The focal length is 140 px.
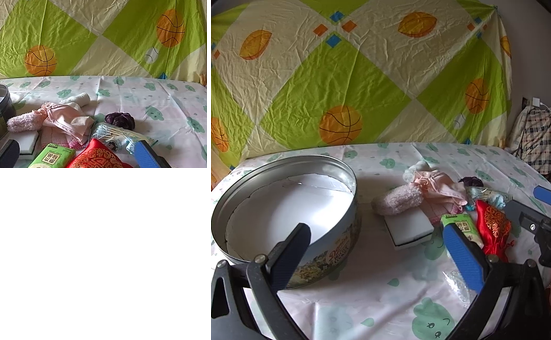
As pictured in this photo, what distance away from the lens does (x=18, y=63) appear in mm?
527

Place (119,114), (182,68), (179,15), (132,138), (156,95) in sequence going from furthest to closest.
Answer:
1. (182,68)
2. (179,15)
3. (156,95)
4. (119,114)
5. (132,138)

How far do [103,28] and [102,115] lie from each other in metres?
0.325

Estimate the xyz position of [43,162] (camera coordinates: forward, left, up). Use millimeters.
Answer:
(154, 78, -107)

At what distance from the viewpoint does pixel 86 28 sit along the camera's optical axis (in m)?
0.484

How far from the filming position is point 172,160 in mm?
194

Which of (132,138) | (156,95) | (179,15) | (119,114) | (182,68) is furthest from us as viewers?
(182,68)

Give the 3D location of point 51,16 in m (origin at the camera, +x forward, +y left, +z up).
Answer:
(0.455, 0.179, 0.259)

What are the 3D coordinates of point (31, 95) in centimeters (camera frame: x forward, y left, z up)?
(41.9, 24.0, -3.4)

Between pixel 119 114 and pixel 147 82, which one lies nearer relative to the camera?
pixel 119 114

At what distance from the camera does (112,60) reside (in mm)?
557

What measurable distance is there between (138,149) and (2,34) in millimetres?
646

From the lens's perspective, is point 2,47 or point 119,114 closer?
point 119,114

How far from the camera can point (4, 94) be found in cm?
34.4

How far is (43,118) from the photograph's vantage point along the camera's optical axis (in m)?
0.230

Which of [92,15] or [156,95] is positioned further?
[92,15]

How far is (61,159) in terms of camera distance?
16.4 cm

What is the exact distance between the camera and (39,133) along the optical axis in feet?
0.765

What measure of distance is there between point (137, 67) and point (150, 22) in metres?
0.192

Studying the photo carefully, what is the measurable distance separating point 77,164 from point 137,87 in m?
0.373

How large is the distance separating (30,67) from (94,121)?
1.450 ft

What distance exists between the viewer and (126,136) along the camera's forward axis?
0.199 m

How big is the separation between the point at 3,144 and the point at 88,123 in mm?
181
